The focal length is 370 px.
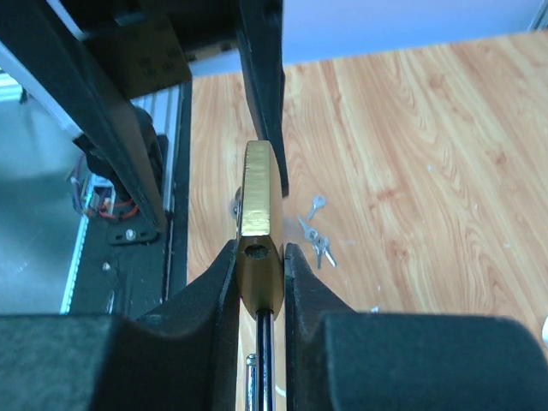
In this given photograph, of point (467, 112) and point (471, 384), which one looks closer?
point (471, 384)

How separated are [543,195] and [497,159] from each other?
3.08 inches

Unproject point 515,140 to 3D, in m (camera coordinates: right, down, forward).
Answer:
(0.366, -0.098, 0.547)

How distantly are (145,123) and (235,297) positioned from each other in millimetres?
407

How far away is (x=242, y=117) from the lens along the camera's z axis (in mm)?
626

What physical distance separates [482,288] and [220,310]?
17.38 inches

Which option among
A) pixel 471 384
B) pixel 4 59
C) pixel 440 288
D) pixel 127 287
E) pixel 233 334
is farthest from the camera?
pixel 127 287

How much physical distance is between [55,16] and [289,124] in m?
0.492

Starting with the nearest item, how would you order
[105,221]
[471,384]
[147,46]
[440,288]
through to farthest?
[471,384]
[147,46]
[440,288]
[105,221]

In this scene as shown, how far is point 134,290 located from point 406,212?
1.215ft

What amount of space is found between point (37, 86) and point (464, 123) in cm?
58.1

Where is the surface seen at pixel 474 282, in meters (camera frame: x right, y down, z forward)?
(0.242, 0.093, 0.436)

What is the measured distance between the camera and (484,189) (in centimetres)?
50.5

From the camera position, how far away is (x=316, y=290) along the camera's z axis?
0.093 m

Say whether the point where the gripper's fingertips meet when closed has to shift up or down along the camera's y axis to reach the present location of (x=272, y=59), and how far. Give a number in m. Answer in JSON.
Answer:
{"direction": "up", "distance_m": 0.080}

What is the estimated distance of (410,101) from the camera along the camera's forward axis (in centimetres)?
61.3

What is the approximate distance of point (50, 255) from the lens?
0.508 m

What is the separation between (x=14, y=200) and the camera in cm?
56.7

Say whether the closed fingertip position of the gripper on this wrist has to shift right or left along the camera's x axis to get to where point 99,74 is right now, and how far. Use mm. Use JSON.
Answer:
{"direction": "left", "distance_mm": 70}

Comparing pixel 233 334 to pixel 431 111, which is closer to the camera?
pixel 233 334

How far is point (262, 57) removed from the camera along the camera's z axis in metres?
0.153

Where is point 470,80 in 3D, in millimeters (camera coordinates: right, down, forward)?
(343, -218, 629)

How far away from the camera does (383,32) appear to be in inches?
27.39

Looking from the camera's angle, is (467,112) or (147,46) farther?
(467,112)

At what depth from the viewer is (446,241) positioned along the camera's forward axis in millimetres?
469

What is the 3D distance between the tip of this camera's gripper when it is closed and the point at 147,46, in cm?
11.1

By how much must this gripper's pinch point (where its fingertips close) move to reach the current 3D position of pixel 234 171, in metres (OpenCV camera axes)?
(-0.057, -0.070, 0.413)
